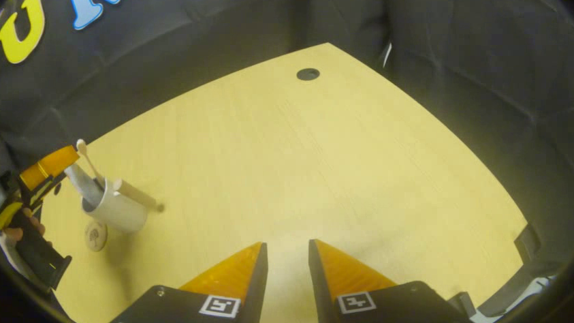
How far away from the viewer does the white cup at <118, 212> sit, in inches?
10.2 inches from the camera.
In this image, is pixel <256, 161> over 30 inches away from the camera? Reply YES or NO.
NO
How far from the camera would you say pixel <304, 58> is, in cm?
54.3 centimeters, roughly.
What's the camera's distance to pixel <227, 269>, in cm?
That's 10.8 centimeters.
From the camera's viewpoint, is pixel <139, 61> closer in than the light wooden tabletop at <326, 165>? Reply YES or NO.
NO
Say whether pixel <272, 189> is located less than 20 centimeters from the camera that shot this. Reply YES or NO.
NO
